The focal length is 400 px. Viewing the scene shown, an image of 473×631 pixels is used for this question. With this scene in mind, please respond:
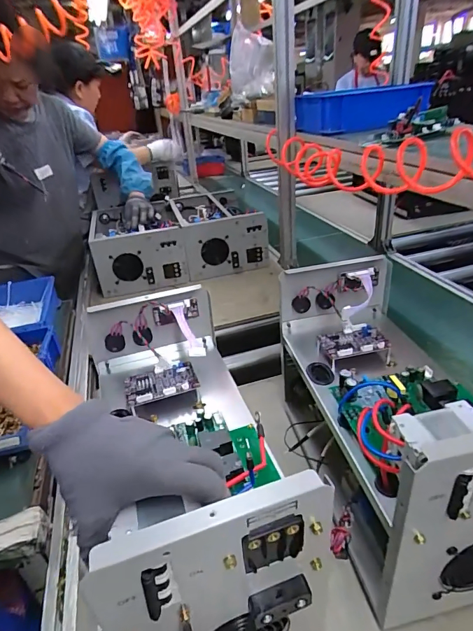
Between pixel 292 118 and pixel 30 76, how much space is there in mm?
698

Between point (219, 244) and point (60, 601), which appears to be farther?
point (219, 244)

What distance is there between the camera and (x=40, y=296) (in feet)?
3.625

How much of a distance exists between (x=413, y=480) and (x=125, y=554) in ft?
0.695

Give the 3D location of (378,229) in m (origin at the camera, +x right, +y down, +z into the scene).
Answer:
(0.468, -0.282, 1.300)

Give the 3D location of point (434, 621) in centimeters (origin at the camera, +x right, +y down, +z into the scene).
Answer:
(21.4, 33.2, 42.8)

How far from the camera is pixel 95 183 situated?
60.07 inches

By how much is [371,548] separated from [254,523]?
250 mm

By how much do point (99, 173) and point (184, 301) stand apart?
114.6 cm

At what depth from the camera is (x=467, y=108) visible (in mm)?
1359

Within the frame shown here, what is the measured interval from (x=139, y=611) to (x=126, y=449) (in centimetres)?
11.0

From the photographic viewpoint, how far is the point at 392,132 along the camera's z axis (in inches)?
29.39

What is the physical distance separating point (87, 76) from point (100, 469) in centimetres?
160.9

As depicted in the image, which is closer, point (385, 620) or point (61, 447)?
point (61, 447)

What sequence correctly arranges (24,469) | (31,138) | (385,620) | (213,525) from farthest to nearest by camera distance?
(31,138)
(24,469)
(385,620)
(213,525)

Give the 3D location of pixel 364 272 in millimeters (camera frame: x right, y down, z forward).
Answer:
(195, -66, 602)

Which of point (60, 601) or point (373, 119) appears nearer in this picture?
point (60, 601)

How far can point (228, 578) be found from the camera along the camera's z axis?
297 millimetres

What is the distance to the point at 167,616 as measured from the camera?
11.42 inches

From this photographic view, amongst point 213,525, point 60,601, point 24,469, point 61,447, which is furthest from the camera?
point 24,469

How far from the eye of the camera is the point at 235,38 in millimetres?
1293

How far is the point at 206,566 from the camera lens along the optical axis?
0.923 feet

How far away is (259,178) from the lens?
2.457 m
